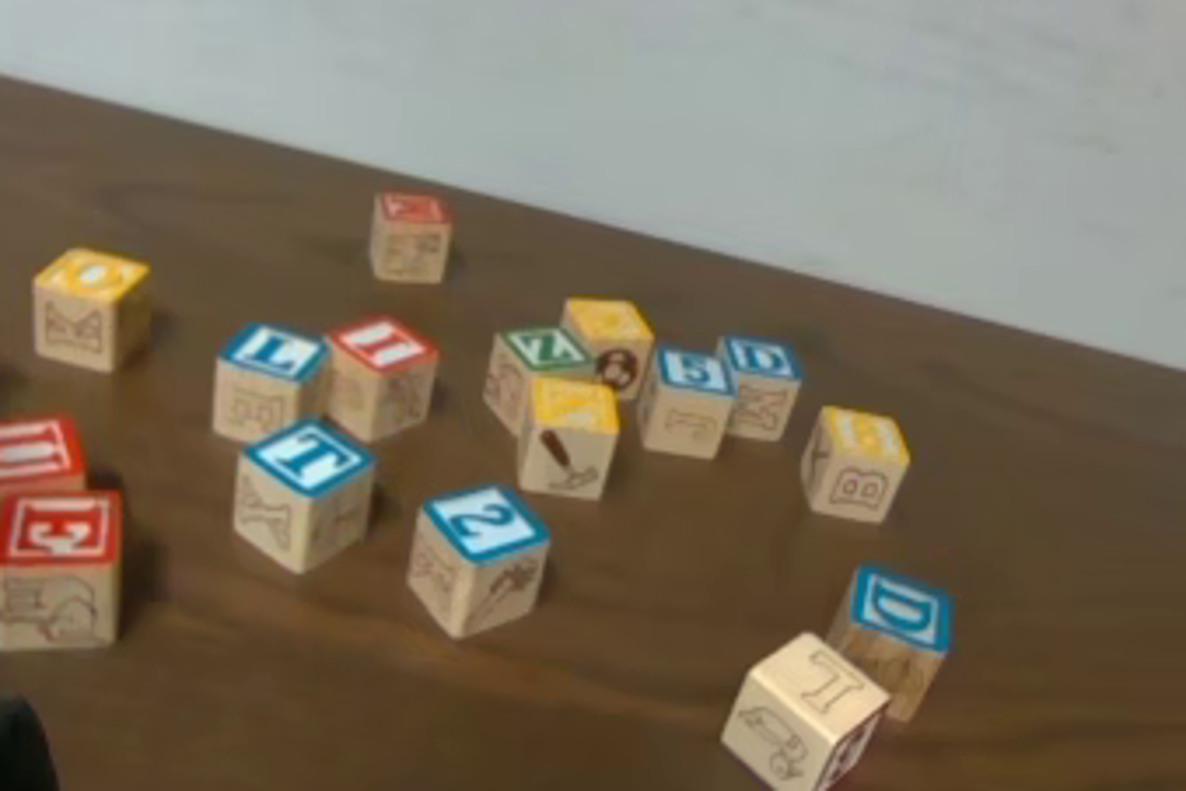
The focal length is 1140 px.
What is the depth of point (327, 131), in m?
0.611
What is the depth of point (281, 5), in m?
0.580
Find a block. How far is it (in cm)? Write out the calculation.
Position in the image: (809, 705)
Opposite edges: (760, 770), (847, 661)
Apparent span = √((847 − 760)² + (770 − 661)²) = 139 px
Actual span ≈ 3.9 cm
Distance from the camera = focal length × actual span ÷ apparent span = 1140 × 3.9 ÷ 139 = 32.0 cm
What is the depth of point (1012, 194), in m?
0.604
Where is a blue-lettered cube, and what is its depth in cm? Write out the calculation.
Position in the image: (302, 467)
Opposite edges: (304, 421), (304, 568)
Apparent span = 568 − 421 = 147 px
Actual span ≈ 4.5 cm
Distance from the camera = focal length × actual span ÷ apparent span = 1140 × 4.5 ÷ 147 = 34.9 cm
